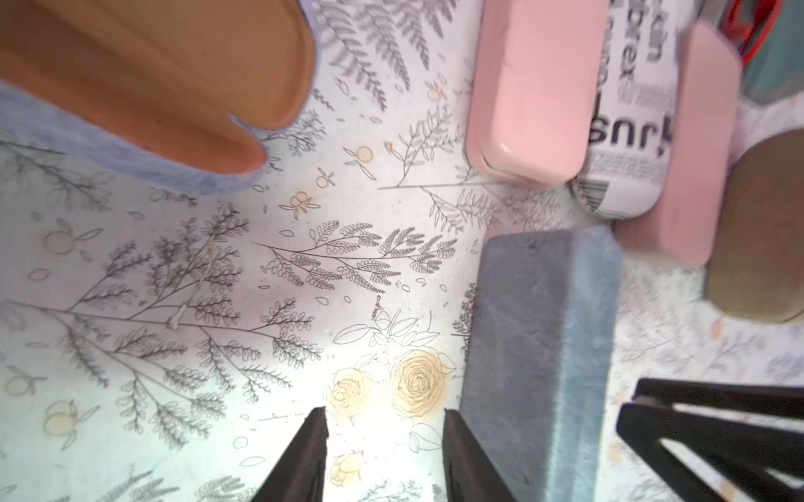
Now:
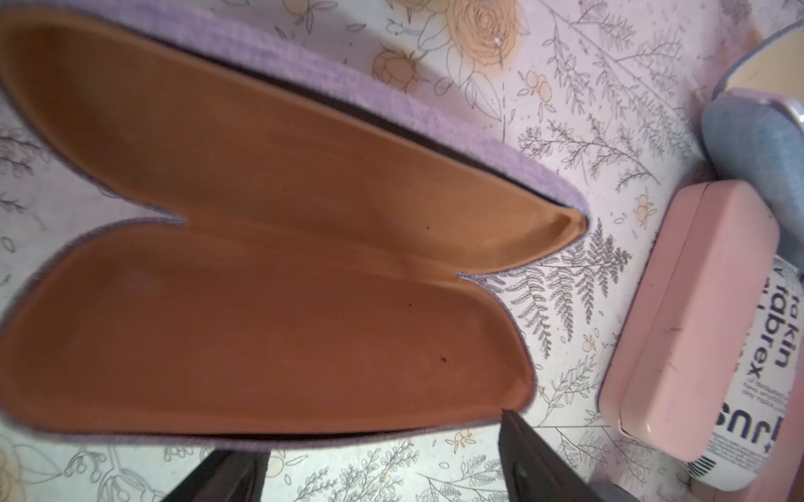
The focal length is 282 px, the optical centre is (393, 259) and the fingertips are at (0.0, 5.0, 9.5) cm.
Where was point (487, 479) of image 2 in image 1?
[348, 246]
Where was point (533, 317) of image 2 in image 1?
[350, 64]
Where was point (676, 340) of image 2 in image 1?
[507, 35]
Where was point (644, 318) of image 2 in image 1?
[486, 47]
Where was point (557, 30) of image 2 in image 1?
out of view
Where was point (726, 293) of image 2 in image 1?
out of view
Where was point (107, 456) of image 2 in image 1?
out of view
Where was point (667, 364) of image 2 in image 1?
[503, 64]
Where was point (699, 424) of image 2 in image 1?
[567, 135]
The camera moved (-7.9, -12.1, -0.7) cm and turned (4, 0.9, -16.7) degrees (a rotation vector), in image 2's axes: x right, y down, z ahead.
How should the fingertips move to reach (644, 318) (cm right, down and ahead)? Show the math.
In image 1: (486, 47)
Lens distortion: small
With the camera's turn undone = (486, 47) rotated by (-4, -0.9, 16.7) degrees = (528, 110)
Shift in y = 110 - 318 = -208 px
Pixels from centre = 110 - 259 = -149 px
Depth = (focal length * move down - pixels from centre * move ahead) / shift = (282 * (-12.1) - (-149) * (-0.7)) / (-208) = (-3412.2 - 104.3) / (-208) = -3516.5 / (-208) = 16.9 cm
Right of the camera: about 15.2 cm
Down from the camera: about 3.3 cm
Offset = (right, down, depth) - fingertips = (15.2, 3.3, 16.9) - (0.0, 5.0, 9.5) = (15.2, -1.7, 7.4) cm
Between the fingers? no
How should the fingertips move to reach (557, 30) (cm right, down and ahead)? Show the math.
In image 1: out of view, so can't triangulate
Estimated depth: about 15.3 cm
Right of the camera: about 9.0 cm
Down from the camera: about -11.7 cm
Offset = (right, down, depth) - fingertips = (9.0, -11.7, 15.3) - (0.0, 5.0, 9.5) = (9.0, -16.7, 5.8) cm
Between the fingers? no
